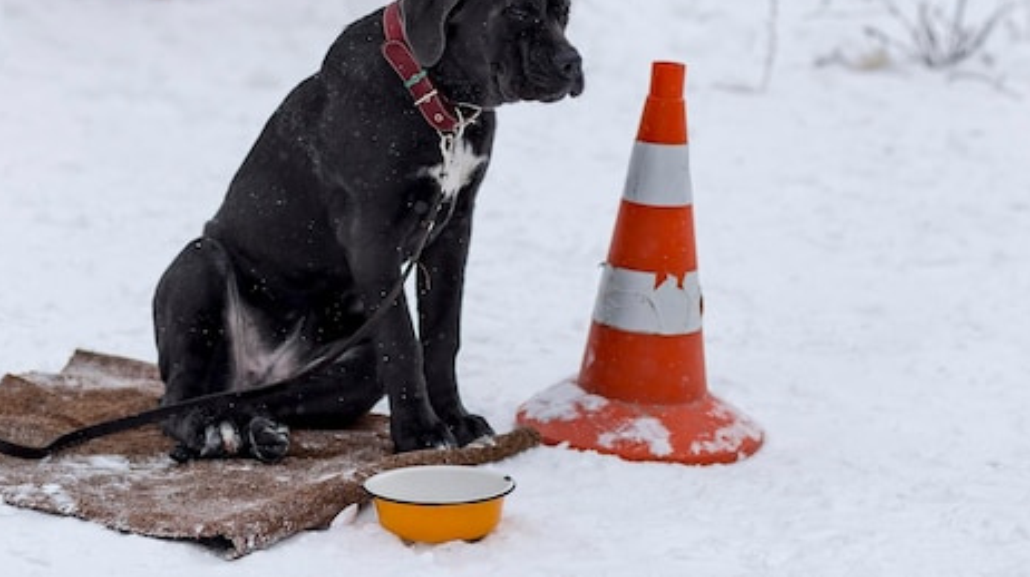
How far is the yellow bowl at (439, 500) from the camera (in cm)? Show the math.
Endpoints: (365, 491), (515, 484)
Actual size ≈ 26.1 cm
Size in the image = sqrt((515 - 365)^2 + (491 - 484)^2) = 150 px
Focal length ≈ 3490 px
Depth = focal length * actual size / size in the image = 3490 * 26.1 / 150 = 607.3 cm
